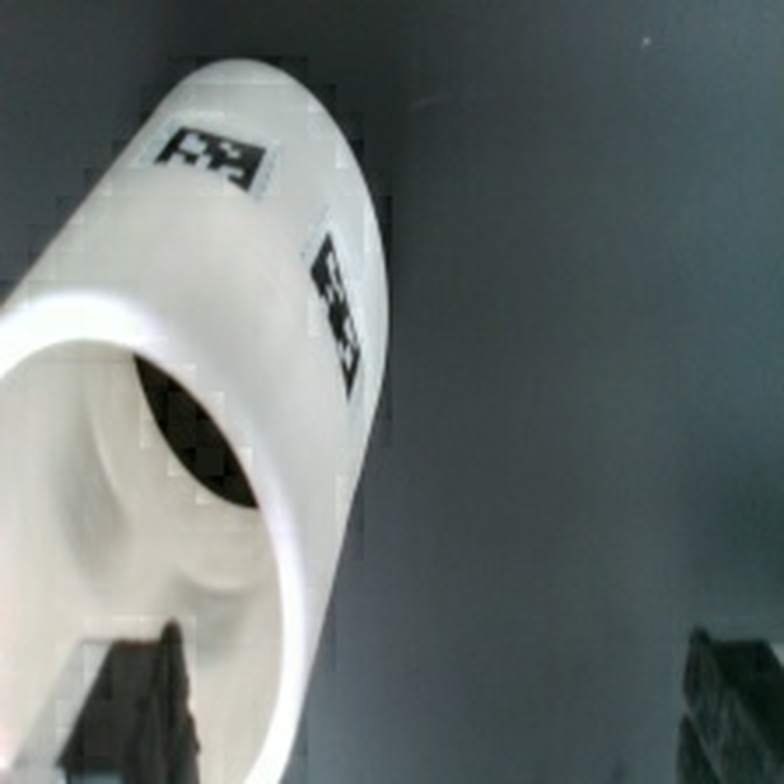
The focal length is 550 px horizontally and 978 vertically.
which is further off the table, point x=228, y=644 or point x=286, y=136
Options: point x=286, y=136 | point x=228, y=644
point x=228, y=644
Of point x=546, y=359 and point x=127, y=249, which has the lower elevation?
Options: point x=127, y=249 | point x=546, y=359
point x=546, y=359
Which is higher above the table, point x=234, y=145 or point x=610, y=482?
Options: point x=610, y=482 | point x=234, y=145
point x=234, y=145
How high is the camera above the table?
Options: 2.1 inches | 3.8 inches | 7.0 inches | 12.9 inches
7.0 inches
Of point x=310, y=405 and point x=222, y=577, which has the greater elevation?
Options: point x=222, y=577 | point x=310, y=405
point x=310, y=405
